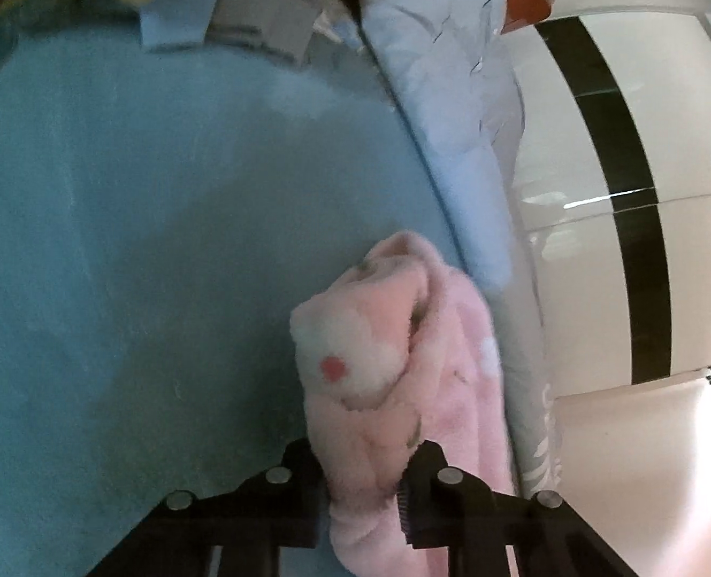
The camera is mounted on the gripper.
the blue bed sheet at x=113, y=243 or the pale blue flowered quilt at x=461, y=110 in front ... the blue bed sheet
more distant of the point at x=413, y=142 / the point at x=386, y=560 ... the point at x=413, y=142
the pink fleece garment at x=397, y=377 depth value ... 10 cm
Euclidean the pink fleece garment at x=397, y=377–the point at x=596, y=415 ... 362 cm
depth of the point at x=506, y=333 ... 42 cm
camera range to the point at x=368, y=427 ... 9 cm
